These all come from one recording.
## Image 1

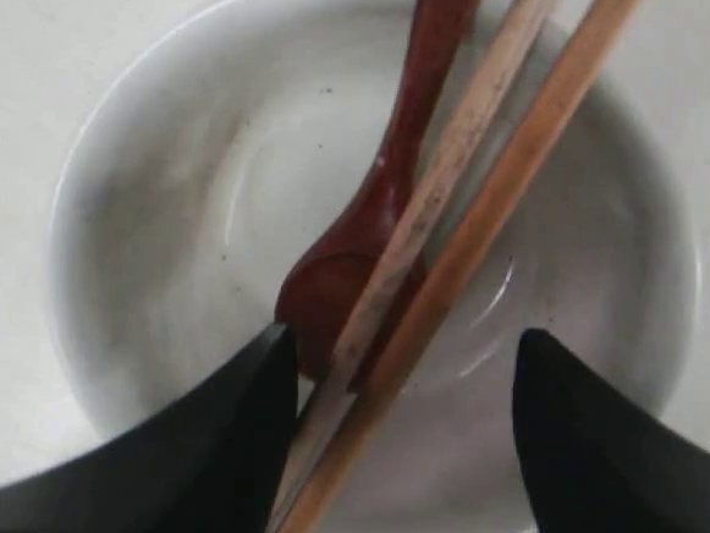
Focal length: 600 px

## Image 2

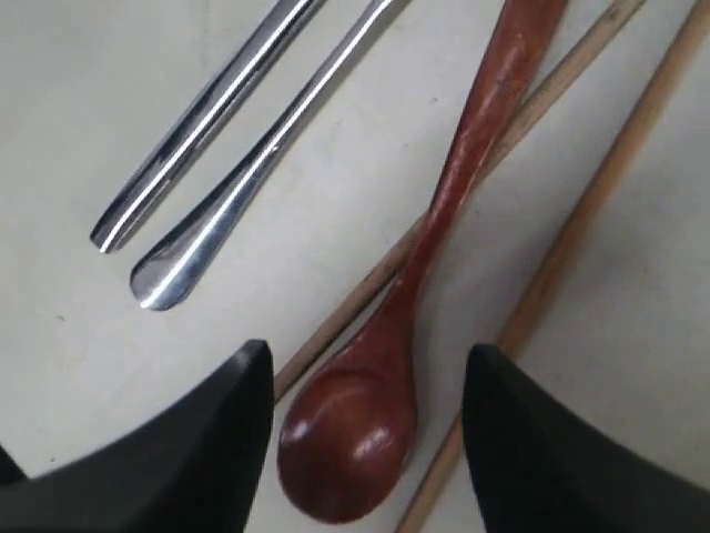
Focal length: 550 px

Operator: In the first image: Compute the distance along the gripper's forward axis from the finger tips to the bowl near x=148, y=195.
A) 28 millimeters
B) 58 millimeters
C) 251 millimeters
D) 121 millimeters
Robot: A
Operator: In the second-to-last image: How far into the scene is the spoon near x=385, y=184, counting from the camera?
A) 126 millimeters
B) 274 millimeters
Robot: A
